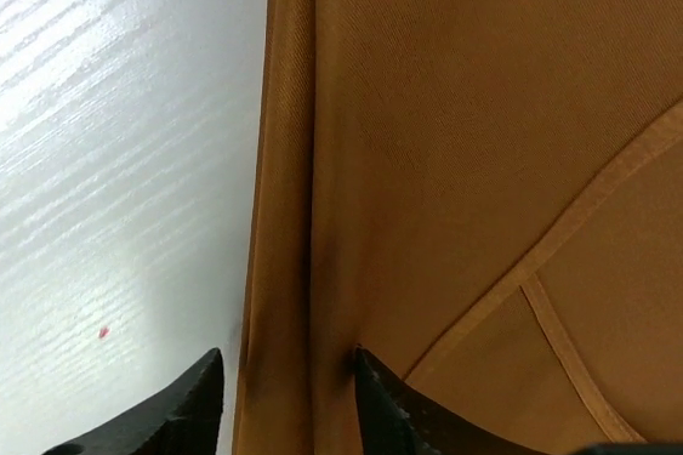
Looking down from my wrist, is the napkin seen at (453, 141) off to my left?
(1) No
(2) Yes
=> 1
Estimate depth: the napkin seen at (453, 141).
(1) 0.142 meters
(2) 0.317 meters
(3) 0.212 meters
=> 1
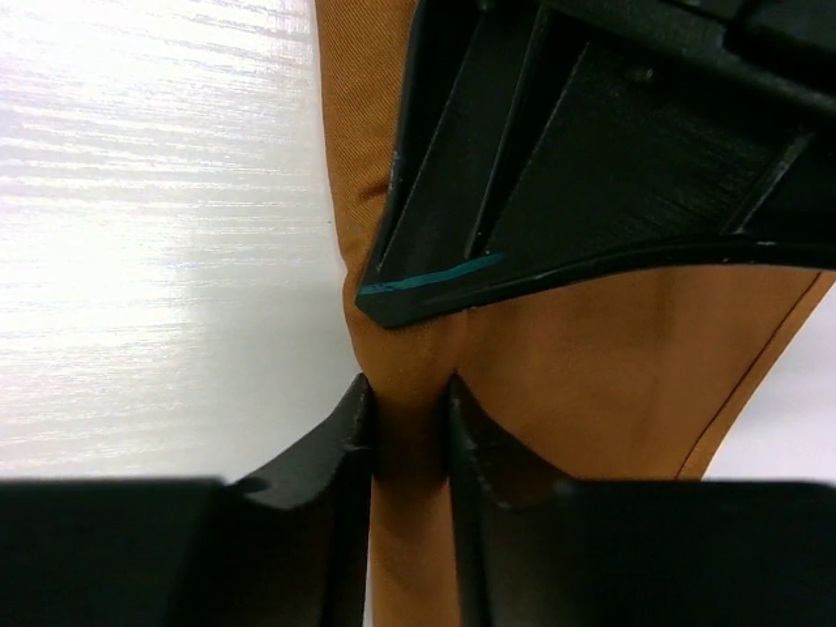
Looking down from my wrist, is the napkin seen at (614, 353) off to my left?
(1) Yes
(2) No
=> 2
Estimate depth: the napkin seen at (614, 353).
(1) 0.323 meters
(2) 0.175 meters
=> 2
